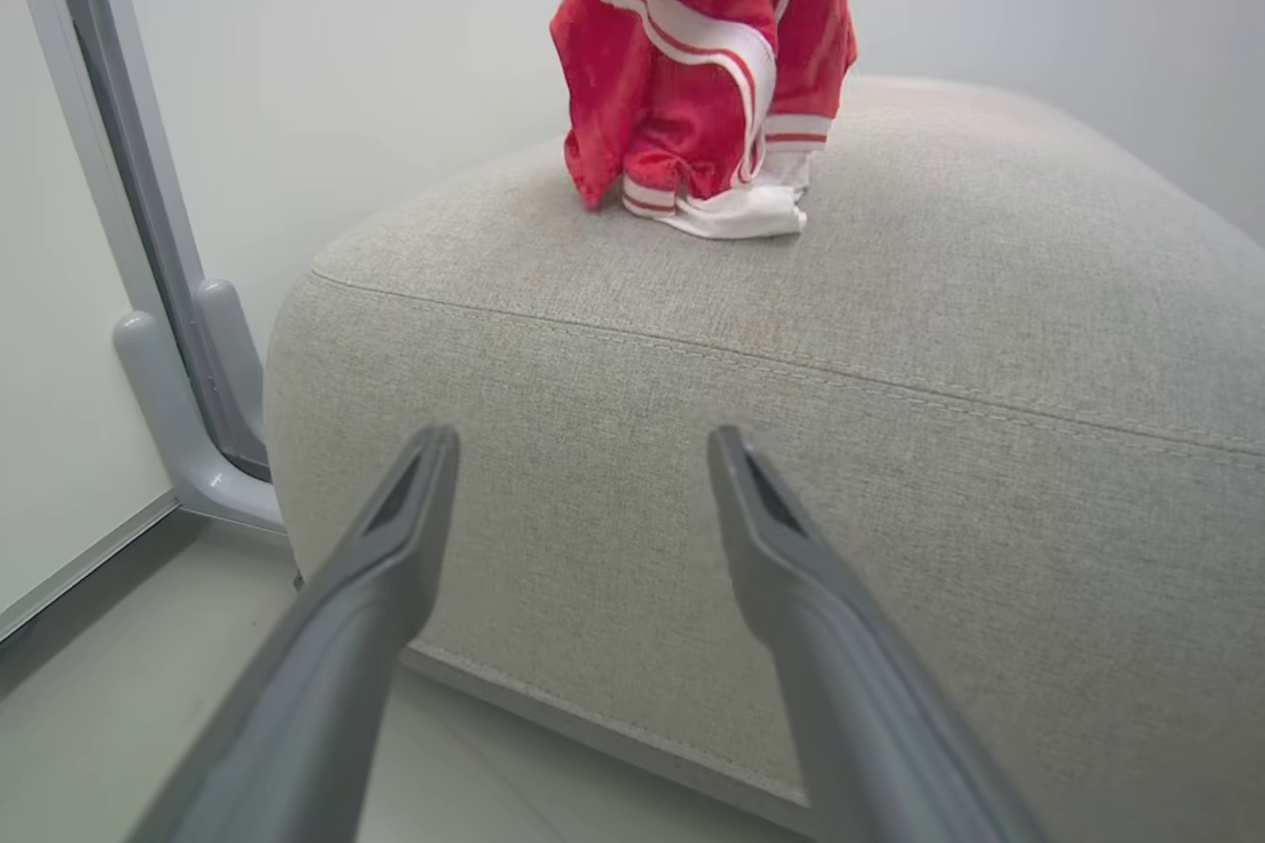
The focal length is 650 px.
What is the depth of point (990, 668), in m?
0.238
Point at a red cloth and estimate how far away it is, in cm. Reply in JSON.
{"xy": [707, 48], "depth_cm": 28.1}
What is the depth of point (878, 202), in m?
0.329
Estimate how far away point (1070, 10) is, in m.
0.900
